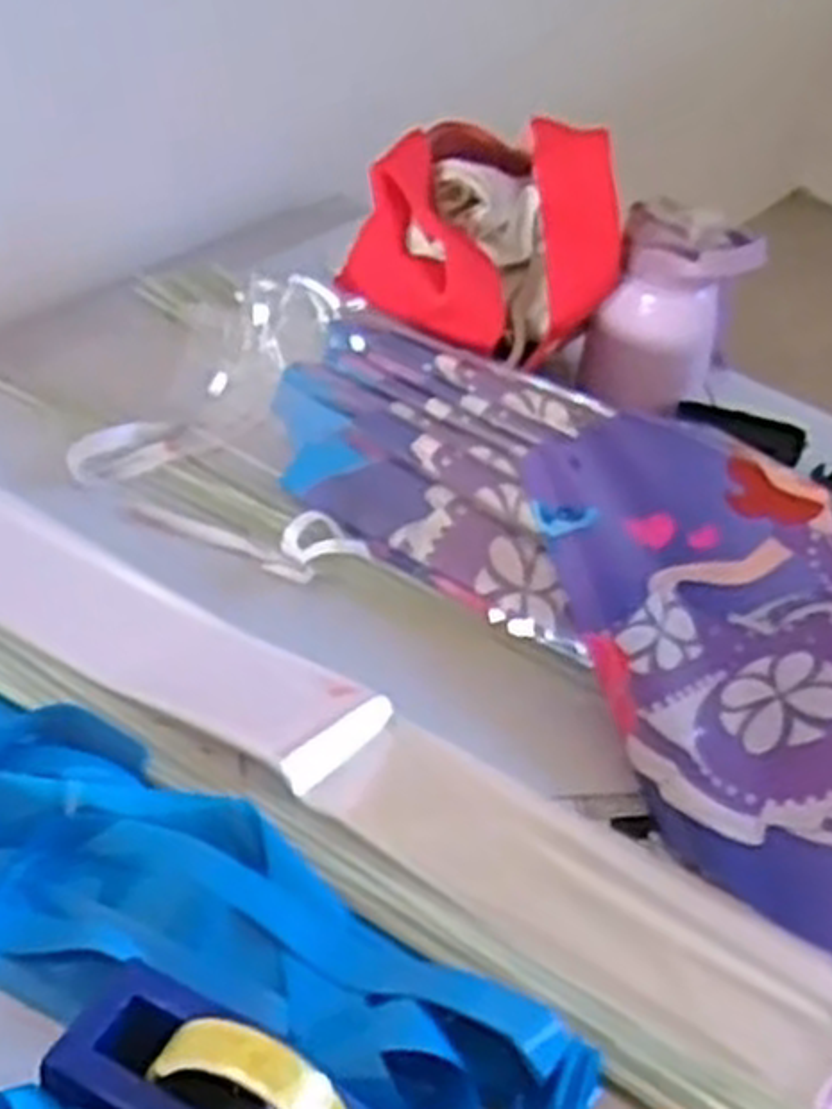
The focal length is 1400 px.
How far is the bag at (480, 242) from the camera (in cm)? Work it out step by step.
Edge pixels: (336, 277), (621, 275)
Physical size: about 22.1 cm
Size in pixels = sqrt((621 - 336)^2 + (277 - 275)^2) = 285 px
Depth = focal length * physical size / size in pixels = 1400 * 22.1 / 285 = 108.6 cm
